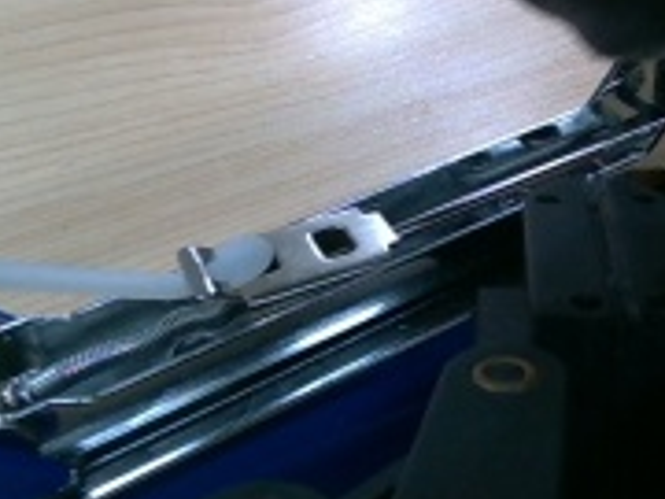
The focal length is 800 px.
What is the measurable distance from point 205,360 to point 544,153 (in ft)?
0.158

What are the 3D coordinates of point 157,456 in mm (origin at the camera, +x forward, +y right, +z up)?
(83, -16, -20)

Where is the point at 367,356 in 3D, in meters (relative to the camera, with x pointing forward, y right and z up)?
(0.087, 0.004, -0.011)

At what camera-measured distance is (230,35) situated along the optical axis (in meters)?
0.223

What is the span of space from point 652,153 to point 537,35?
4.48 inches

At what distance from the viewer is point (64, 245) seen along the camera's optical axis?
162 mm

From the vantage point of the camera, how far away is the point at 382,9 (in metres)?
0.228

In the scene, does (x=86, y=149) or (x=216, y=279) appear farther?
(x=86, y=149)

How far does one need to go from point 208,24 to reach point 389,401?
0.166m

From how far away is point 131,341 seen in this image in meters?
0.085

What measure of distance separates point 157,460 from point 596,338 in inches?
1.72

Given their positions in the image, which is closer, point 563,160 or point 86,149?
point 563,160

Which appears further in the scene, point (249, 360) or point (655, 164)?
point (655, 164)

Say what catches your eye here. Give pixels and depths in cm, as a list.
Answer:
- open blue stapler (275,330): 8.7 cm

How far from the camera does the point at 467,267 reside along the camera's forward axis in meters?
0.094

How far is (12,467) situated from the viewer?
83mm

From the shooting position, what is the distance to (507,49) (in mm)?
202

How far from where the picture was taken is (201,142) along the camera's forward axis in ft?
0.605
